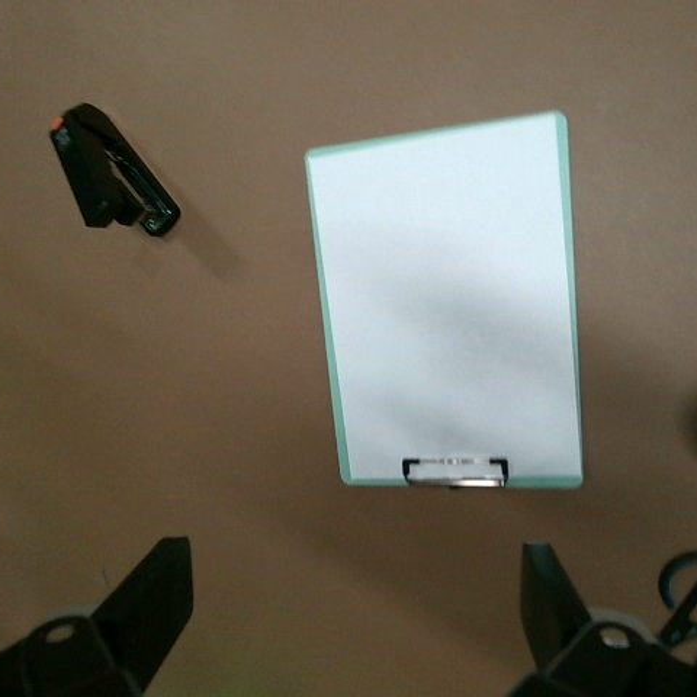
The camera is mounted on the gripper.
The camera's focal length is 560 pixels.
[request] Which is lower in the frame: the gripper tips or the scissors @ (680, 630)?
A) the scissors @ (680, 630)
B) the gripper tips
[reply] A
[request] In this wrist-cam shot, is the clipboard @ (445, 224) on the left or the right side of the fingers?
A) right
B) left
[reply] A
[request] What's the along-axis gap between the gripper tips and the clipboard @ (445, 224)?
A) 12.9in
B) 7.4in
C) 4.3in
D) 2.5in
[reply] A
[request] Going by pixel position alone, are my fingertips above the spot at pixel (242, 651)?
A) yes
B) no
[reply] A
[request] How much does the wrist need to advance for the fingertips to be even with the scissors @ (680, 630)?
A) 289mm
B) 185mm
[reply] A
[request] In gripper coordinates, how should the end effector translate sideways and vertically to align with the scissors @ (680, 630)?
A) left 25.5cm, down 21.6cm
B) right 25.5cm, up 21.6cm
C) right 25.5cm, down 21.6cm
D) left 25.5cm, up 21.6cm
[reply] C
